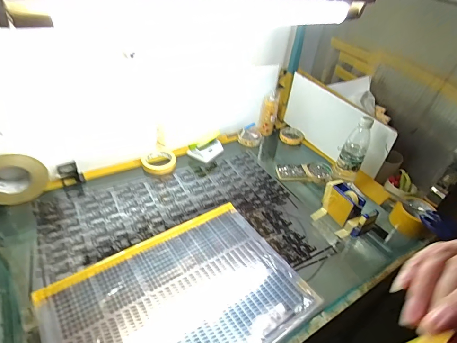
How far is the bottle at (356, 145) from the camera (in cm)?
79.1
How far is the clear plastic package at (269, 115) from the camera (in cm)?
104.5
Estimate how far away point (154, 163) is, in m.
0.85
